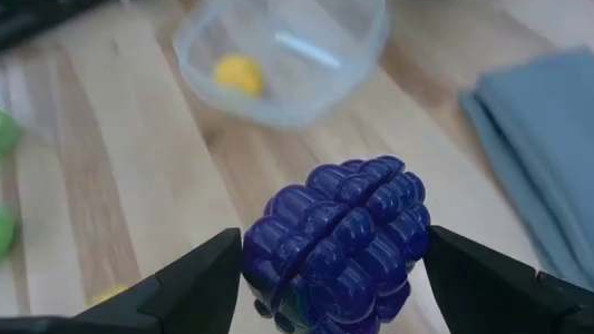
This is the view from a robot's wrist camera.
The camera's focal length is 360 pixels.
How distant is pixel <303, 298> from pixel <9, 111>?
1) 224 millimetres
2) 110 millimetres
3) 55 millimetres
4) 453 millimetres
=> 4
Which has the lower depth value, the knobbly purple berry @ <338, 252> or pixel <115, 308>?
1) the knobbly purple berry @ <338, 252>
2) pixel <115, 308>
=> 2
Compute the depth of pixel <455, 52> in camera coordinates.
1) 189 millimetres
2) 109 millimetres
3) 328 millimetres
=> 3
